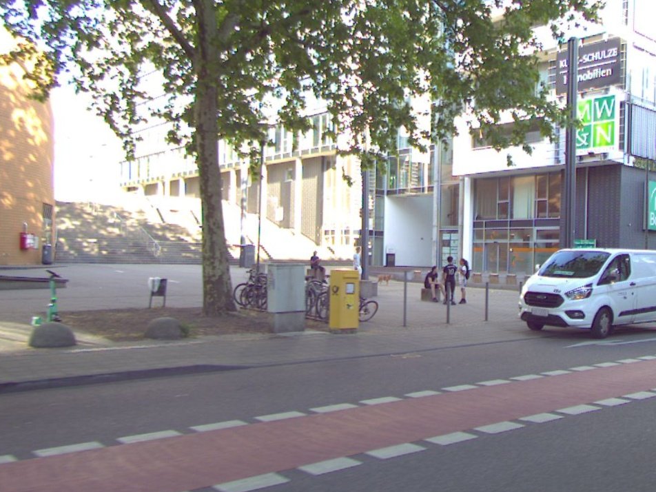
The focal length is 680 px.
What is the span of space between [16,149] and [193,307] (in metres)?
21.1

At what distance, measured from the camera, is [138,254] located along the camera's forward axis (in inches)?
1718

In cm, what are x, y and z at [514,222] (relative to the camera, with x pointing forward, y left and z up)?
(4109, -1137, 139)

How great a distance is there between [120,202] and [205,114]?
4585 cm

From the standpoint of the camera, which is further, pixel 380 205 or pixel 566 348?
pixel 380 205

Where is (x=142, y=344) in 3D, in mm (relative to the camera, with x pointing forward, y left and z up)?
(11664, 3110, -1612)

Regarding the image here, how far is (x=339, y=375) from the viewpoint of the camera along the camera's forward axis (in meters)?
9.41

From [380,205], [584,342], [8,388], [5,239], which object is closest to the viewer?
[8,388]

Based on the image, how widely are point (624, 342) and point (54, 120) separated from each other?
36.2 m

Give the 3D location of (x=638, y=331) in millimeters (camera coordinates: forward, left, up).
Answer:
(15444, -7191, -1917)

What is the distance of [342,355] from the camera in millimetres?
11533

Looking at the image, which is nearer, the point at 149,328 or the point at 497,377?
the point at 497,377

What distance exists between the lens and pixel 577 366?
10.3 metres

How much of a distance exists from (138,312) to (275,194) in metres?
46.9

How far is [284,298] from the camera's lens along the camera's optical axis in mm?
14128

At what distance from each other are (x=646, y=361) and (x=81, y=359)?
8.76 metres

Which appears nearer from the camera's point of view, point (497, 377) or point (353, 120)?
point (497, 377)

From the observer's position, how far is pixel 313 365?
10327 mm

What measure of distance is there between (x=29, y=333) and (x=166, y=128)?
8526 millimetres

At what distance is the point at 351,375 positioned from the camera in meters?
9.40

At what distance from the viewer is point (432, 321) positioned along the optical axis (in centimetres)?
1665

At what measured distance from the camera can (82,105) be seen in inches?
738

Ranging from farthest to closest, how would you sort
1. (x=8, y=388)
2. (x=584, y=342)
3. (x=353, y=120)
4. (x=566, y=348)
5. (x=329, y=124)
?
(x=329, y=124)
(x=353, y=120)
(x=584, y=342)
(x=566, y=348)
(x=8, y=388)
